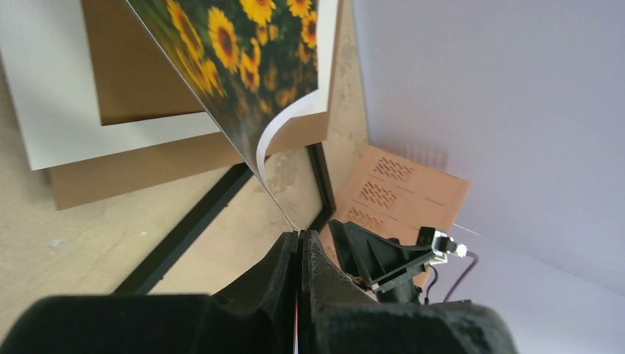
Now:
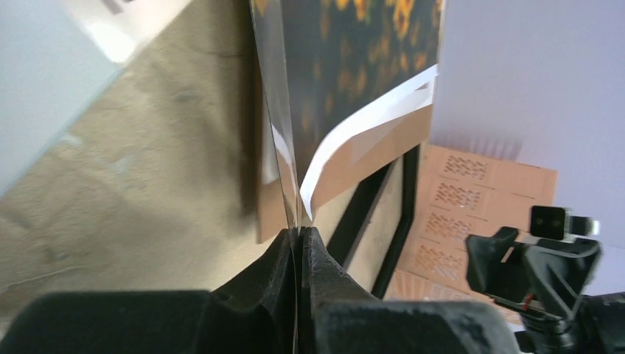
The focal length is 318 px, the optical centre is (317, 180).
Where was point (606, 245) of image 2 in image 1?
[529, 258]
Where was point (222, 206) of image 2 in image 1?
[23, 182]
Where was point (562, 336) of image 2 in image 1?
hidden
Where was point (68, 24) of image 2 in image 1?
out of view
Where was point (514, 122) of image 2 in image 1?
[435, 133]
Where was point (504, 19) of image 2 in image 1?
[410, 40]
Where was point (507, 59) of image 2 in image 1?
[419, 75]
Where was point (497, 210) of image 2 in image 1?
[408, 212]
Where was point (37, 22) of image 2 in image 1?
out of view
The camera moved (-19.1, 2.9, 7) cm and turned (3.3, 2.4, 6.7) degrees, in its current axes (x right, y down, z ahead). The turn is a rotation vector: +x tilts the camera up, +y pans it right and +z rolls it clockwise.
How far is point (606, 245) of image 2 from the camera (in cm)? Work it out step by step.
In image 1: (529, 258)
Lens distortion: small
Without the rotation = (529, 258) rotated by (-3.3, -2.4, -6.7) degrees = (521, 251)
Shift in x = 521 − 606 = -85 px
Pixels from centre = 521 − 317 = 204 px
Depth = (focal length × move right − pixels from centre × move ahead) ÷ shift = (318 × (-19.1) − 204 × 7) ÷ (-85) = (-6073.8 − 1428) ÷ (-85) = -7501.8 ÷ (-85) = 88.3 cm
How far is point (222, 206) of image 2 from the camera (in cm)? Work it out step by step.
In image 1: (23, 182)
Lens distortion: small
Without the rotation = (23, 182) rotated by (-3.3, -2.4, -6.7) degrees = (-1, 238)
Shift in x = -1 − 222 = -223 px
Pixels from centre = -1 − 317 = -318 px
Depth = (focal length × move right − pixels from centre × move ahead) ÷ shift = (318 × (-19.1) − (-318) × 7) ÷ (-223) = (-6073.8 − (-2226)) ÷ (-223) = -3847.8 ÷ (-223) = 17.3 cm
